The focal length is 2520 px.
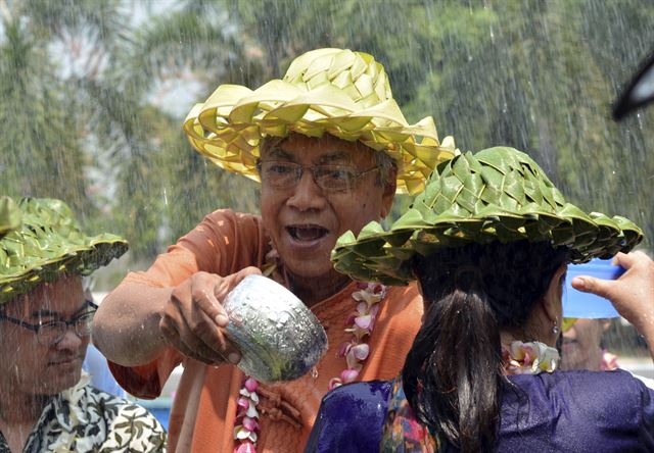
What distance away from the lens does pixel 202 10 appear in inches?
843

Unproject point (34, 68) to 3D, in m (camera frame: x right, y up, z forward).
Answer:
(-2.57, 1.39, 22.17)

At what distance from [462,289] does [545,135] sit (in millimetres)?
13701

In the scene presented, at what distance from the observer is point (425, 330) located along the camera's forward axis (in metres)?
4.83

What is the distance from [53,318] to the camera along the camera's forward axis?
775cm

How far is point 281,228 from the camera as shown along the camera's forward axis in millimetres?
6531

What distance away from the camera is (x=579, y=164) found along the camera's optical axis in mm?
18359

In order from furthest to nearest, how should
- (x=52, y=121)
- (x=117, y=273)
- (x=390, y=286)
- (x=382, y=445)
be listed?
(x=117, y=273)
(x=52, y=121)
(x=390, y=286)
(x=382, y=445)

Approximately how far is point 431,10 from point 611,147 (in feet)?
5.90

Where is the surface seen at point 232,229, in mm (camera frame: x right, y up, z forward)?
(-254, -7, 6781)

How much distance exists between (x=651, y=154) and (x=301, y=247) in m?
12.3

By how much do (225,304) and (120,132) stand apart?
17333 millimetres

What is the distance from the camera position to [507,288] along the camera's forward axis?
16.0ft

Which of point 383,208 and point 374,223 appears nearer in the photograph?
point 374,223

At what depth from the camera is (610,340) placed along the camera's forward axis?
3067 cm

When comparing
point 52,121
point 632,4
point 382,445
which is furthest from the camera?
point 52,121

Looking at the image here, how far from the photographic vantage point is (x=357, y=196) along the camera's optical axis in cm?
655

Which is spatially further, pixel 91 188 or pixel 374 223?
pixel 91 188

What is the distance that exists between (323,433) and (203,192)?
15.9m

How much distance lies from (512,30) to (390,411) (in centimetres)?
1422

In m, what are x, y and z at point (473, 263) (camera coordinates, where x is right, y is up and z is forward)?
(0.28, -0.07, 4.89)

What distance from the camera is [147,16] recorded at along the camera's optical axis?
21.9m

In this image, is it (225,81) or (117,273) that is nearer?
(225,81)
